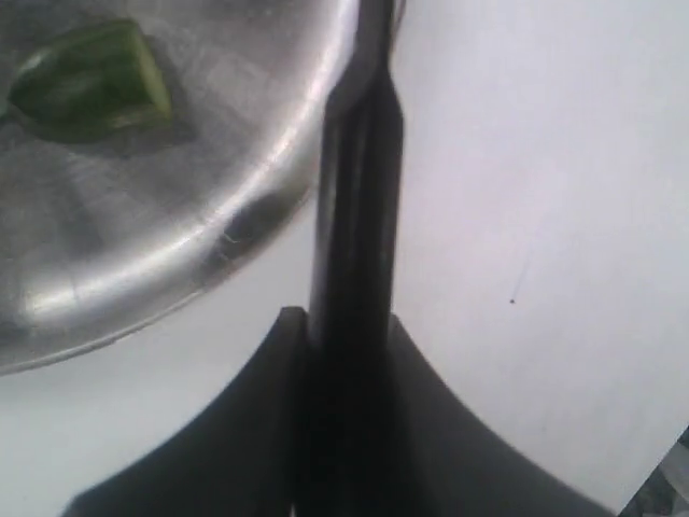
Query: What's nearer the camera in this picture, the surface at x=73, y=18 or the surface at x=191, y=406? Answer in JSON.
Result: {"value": "surface at x=73, y=18"}
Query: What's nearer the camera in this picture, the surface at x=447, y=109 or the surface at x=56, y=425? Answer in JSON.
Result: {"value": "surface at x=56, y=425"}
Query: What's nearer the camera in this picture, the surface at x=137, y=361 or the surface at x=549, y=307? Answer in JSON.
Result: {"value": "surface at x=137, y=361"}
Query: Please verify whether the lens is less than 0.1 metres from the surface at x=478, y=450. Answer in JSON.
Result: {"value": true}
